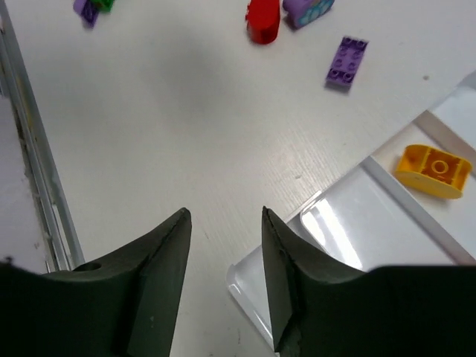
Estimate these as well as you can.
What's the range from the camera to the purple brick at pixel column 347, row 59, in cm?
35.1
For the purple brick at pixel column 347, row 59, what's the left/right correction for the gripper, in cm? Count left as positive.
-13.7
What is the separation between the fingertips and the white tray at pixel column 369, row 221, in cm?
22.6
